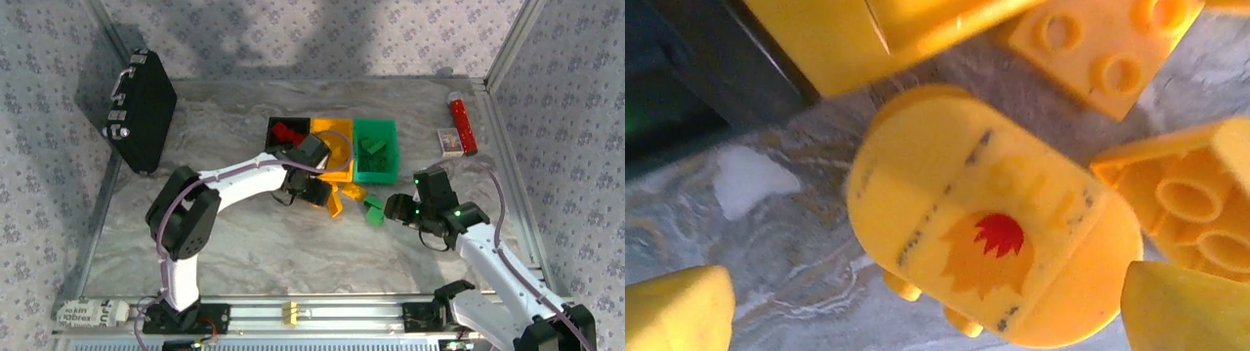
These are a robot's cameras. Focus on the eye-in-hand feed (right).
[INFO] object width the rounded yellow brick @ (993, 220): 3.8 cm
[INFO] the rounded yellow brick @ (993, 220) long side: 6.3 cm
[INFO] distance from the table @ (802, 307) to the rounded yellow brick @ (993, 220): 6.6 cm
